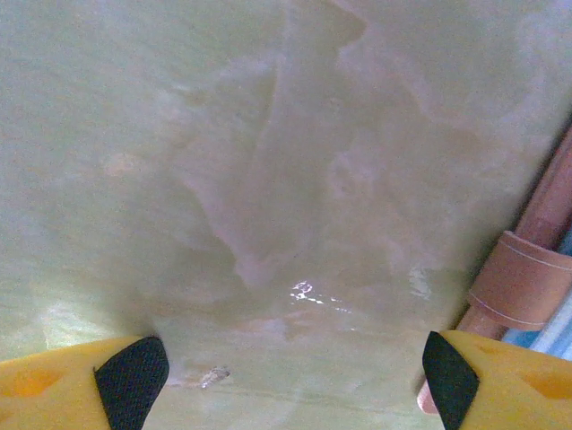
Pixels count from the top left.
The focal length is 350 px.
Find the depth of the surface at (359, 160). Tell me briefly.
Close to 76 mm.
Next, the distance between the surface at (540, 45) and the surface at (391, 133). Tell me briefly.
Approximately 36 mm.
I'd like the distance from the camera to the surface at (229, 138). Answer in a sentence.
It's 70 mm away.
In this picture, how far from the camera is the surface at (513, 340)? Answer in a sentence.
I'd say 94 mm.
